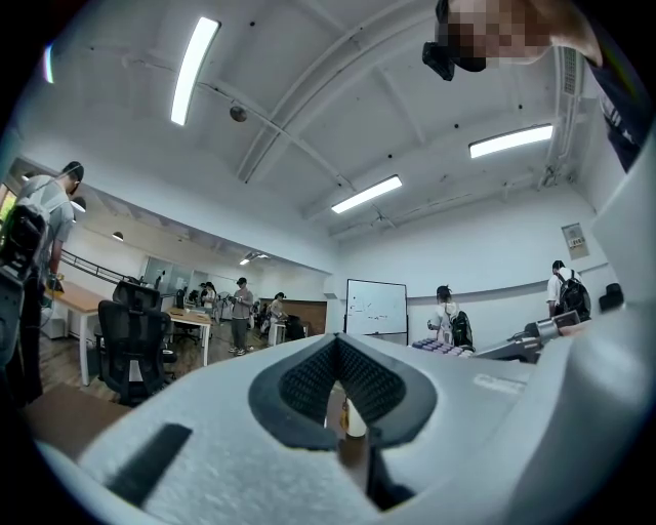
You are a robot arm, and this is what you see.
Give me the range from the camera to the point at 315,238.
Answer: 375.3 cm.
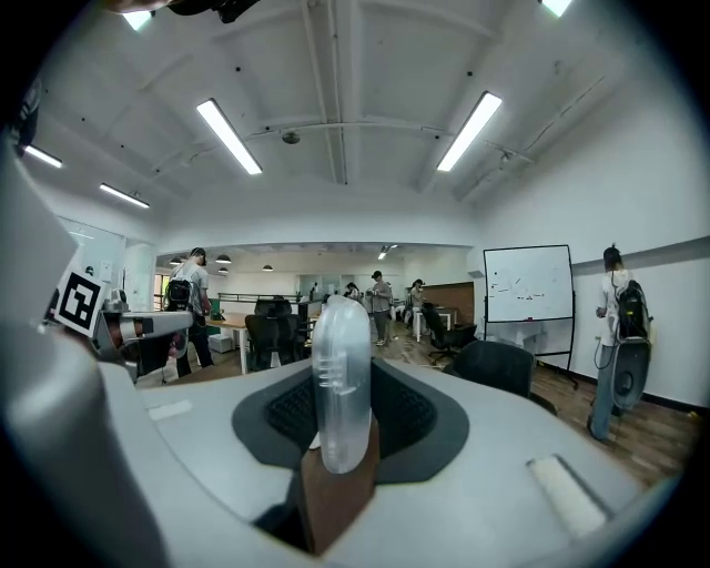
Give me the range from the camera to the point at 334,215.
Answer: 303.3 cm.
